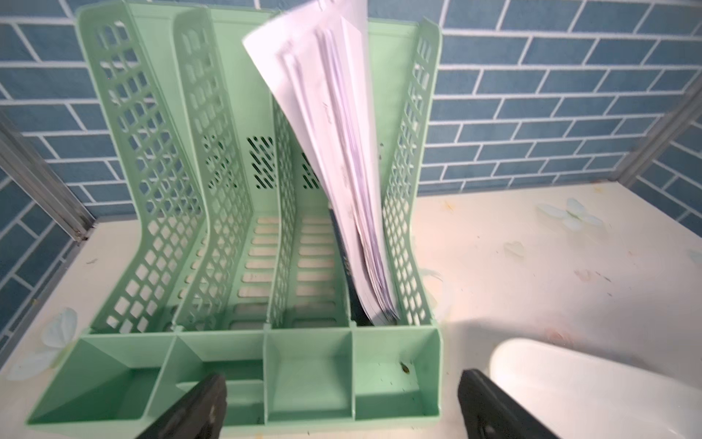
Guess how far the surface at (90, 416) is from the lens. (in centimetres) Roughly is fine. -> 23 cm.
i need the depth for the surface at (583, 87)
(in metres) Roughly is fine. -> 0.44 m.
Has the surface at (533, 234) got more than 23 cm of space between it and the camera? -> Yes.
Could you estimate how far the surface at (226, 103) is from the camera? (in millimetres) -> 324 mm.
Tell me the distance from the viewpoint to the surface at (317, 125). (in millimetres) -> 150 mm.
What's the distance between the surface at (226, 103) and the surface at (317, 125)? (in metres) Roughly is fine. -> 0.24 m.
